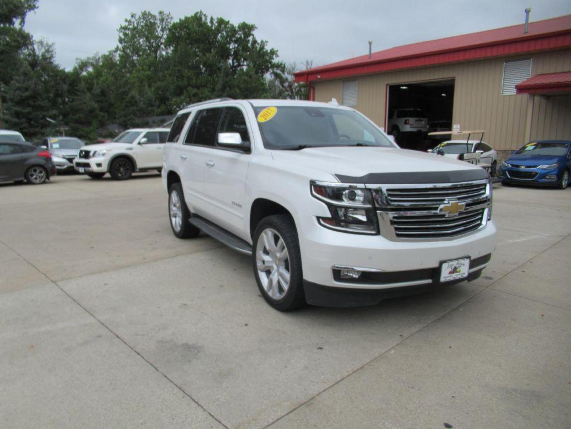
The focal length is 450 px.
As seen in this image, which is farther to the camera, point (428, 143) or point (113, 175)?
point (428, 143)

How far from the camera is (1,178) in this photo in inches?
544

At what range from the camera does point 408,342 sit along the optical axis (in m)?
3.46

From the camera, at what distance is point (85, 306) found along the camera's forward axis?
4121 millimetres

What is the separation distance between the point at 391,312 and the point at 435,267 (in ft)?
2.50

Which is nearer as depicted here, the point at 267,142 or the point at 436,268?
the point at 436,268

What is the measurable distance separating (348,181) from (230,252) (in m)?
2.98

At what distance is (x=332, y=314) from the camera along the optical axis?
3961 millimetres

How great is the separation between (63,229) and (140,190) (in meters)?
5.41

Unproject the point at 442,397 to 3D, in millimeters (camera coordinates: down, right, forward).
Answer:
(1129, 967, 2750)

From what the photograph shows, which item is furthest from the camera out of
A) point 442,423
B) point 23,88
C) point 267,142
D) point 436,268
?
point 23,88

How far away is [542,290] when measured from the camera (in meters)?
4.64

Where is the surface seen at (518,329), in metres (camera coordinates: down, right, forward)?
(0.96, 1.94, 3.71)

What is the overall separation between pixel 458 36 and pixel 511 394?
25.8 m

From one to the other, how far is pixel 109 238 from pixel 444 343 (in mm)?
5092

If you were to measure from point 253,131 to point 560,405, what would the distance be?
3.38 meters

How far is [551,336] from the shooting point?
3.59 metres

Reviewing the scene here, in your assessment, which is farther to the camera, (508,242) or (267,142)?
(508,242)

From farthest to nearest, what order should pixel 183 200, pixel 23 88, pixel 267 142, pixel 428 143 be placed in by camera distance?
pixel 23 88
pixel 428 143
pixel 183 200
pixel 267 142

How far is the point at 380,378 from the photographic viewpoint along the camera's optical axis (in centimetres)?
296

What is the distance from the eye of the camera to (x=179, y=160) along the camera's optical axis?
630 cm

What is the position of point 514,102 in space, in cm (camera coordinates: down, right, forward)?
(-453, 928, 1803)

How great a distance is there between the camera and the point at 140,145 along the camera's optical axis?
15898mm
